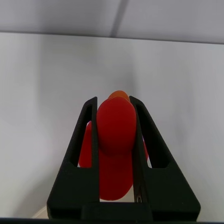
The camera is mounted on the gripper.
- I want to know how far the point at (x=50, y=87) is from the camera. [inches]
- roughly 9.1 inches
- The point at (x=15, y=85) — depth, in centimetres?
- roughly 22.3 centimetres
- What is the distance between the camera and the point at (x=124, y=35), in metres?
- roughly 0.291 metres
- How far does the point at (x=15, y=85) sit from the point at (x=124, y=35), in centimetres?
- roughly 16.7 centimetres
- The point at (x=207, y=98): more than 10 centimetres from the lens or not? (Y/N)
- Y
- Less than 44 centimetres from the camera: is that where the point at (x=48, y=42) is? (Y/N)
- Y
